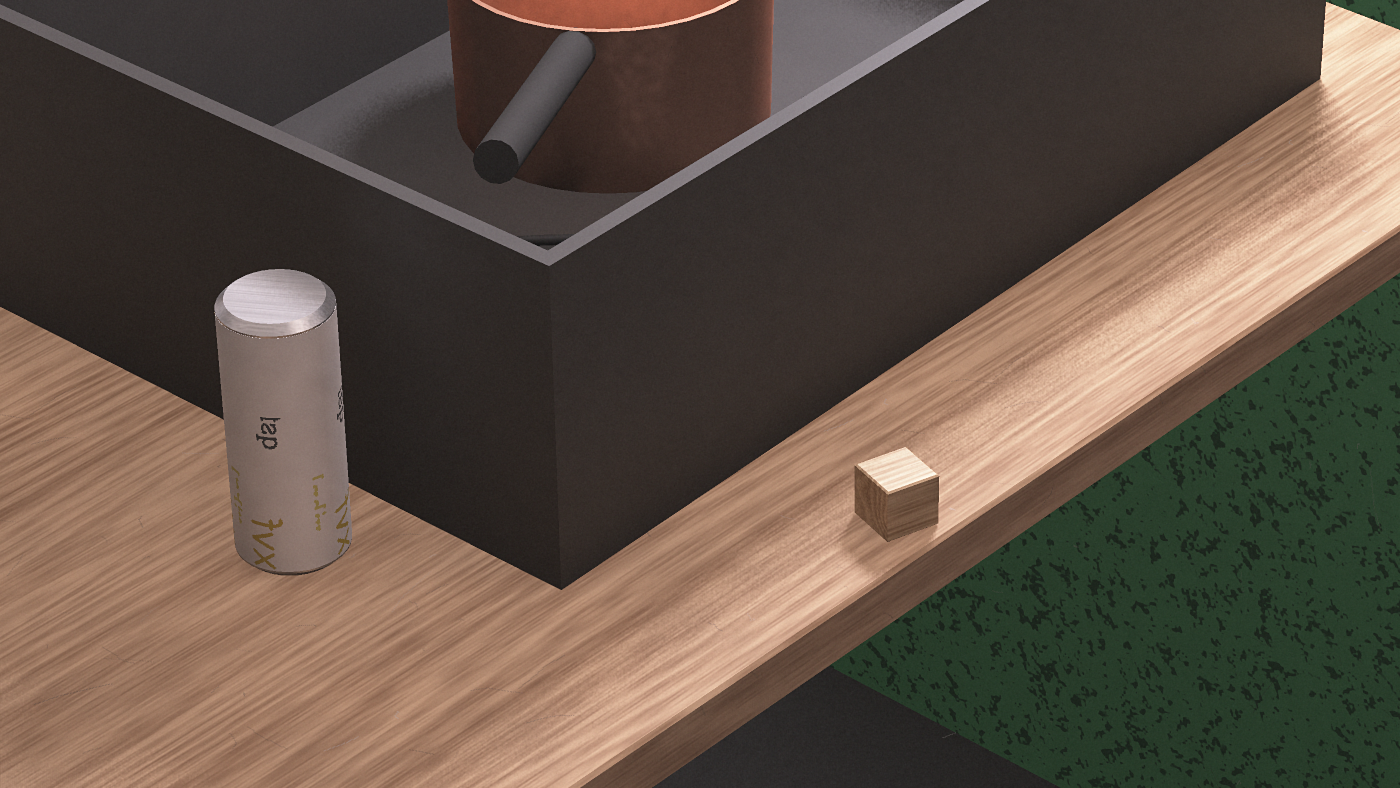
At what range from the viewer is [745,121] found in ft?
7.518

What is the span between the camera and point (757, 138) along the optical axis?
78.16 inches

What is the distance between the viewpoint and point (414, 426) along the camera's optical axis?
201.1 centimetres

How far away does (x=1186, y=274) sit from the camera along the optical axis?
220.6cm

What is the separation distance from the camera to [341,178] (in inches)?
77.46

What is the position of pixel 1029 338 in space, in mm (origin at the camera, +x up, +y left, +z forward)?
(27, -159, 2159)

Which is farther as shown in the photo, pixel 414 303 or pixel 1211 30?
pixel 1211 30

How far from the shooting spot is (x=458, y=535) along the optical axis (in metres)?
2.025

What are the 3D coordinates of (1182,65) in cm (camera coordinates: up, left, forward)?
(16.6, -24.3, 225.1)

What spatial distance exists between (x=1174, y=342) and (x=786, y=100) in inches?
11.73

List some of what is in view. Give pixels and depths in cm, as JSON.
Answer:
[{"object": "can", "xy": [284, 421], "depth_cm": 195.3}, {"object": "pot", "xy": [606, 86], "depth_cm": 223.7}]

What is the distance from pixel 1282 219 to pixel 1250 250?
0.115 feet

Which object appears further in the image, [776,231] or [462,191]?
[462,191]

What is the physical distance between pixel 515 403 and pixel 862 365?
0.228 meters

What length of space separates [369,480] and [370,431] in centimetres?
2.8

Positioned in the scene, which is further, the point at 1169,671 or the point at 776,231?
the point at 1169,671

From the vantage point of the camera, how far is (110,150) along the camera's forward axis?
2076 mm

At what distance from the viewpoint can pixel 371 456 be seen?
2043 millimetres
